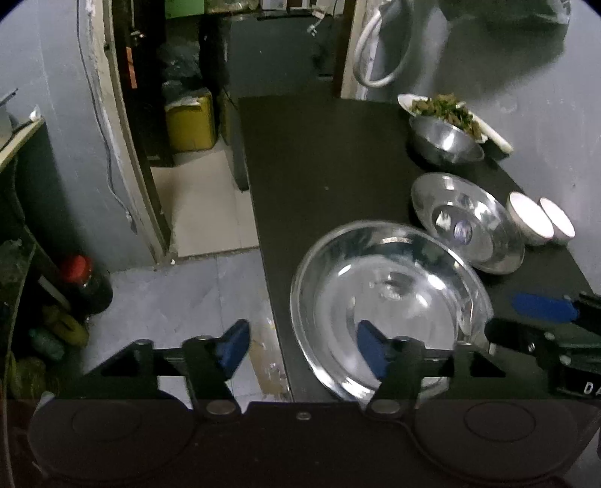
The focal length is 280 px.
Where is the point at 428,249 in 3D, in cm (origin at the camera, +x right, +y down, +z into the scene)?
(10.0, -0.6, 21.5)

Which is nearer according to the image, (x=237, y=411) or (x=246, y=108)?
(x=237, y=411)

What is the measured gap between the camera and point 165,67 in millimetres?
1165

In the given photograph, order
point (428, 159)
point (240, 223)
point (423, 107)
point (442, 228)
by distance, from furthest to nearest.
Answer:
point (240, 223)
point (423, 107)
point (428, 159)
point (442, 228)

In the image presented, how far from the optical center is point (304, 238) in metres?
0.265

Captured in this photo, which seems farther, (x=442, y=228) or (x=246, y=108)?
(x=246, y=108)

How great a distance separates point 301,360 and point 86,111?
86.0 cm

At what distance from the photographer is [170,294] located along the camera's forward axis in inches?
40.69

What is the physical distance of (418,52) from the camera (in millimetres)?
582

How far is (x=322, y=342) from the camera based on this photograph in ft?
0.574

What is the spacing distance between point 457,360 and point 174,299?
3.621 ft

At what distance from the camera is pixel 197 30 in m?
1.227

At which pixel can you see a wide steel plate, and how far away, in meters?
[391,297], 0.208 meters

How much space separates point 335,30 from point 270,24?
25.1 cm

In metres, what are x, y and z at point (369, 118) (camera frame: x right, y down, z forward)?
(0.119, -0.258, 0.470)

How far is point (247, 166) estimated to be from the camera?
33.1cm

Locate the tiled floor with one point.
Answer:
(169,300)

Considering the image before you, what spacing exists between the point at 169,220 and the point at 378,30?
1201 millimetres

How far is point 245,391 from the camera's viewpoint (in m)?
0.841
